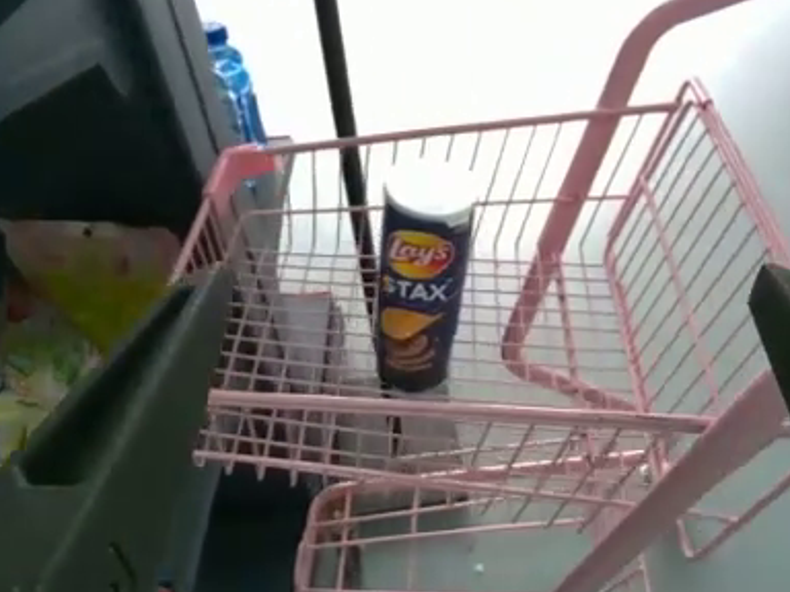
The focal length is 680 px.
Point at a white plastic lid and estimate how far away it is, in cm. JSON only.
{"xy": [431, 190], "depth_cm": 47.0}
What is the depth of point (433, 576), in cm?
106.2
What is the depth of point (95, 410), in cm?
9.0
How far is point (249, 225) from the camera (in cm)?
71.0
